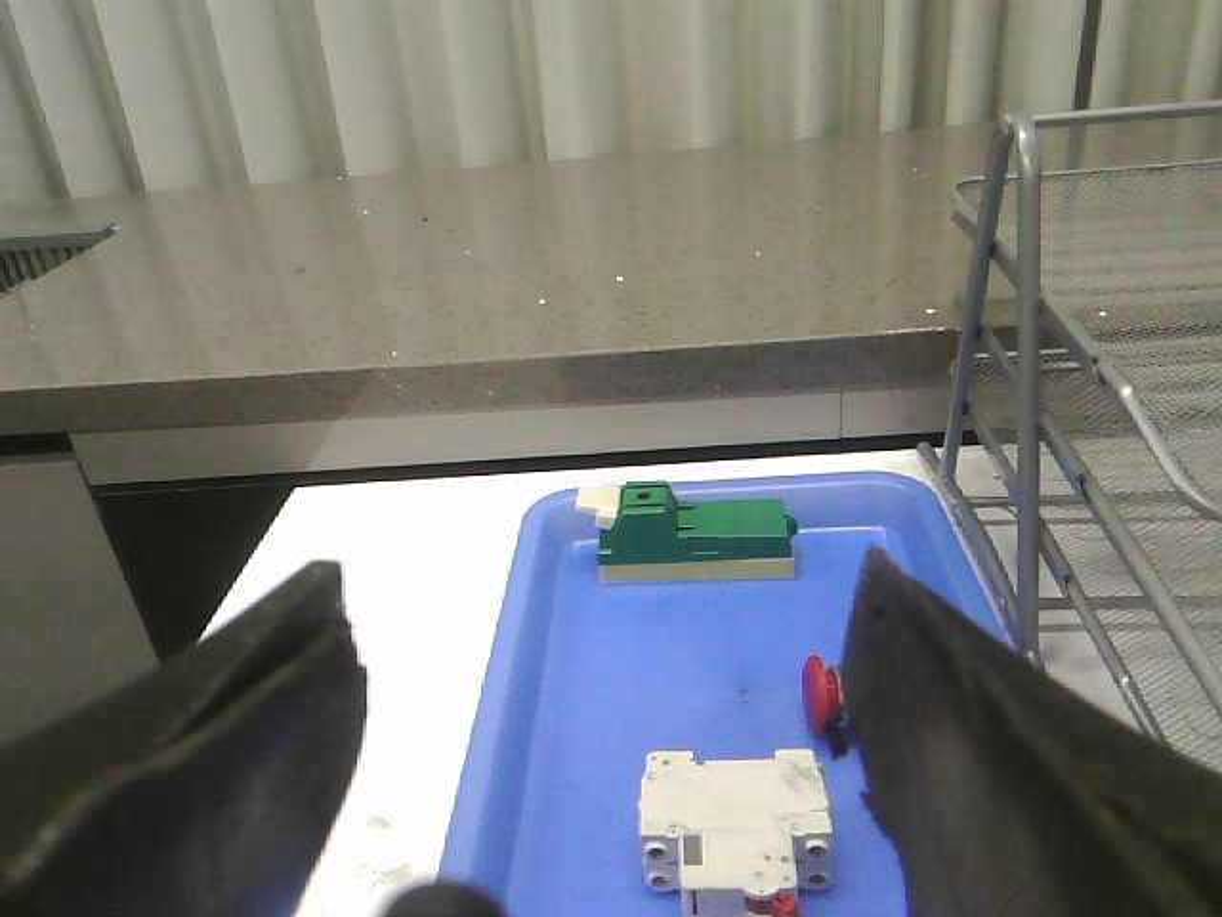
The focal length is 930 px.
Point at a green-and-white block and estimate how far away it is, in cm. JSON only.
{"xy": [697, 535], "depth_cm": 56.1}
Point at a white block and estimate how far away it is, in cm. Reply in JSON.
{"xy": [739, 818], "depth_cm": 37.8}
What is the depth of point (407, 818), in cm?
44.1
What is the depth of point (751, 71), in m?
1.204
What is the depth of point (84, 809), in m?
0.063
